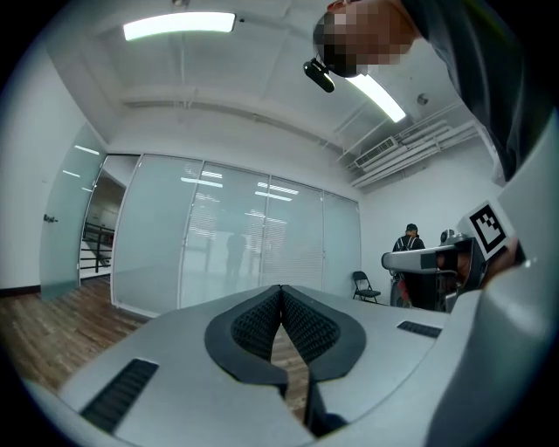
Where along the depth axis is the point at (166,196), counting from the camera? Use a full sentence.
The scene depth at the point at (166,196) is 1.38m.
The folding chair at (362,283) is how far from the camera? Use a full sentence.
From the viewpoint of this photo, the folding chair at (362,283) is 2.26m away.
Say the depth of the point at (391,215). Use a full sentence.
Looking through the camera, the point at (391,215) is about 2.04m away.
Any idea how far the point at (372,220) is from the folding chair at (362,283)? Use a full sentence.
The distance of the point at (372,220) from the folding chair at (362,283) is about 1.30m.
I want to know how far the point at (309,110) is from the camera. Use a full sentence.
The point at (309,110) appears at a camera distance of 1.75m.
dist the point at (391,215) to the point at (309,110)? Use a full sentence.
The distance from the point at (391,215) to the point at (309,110) is 2.36m.
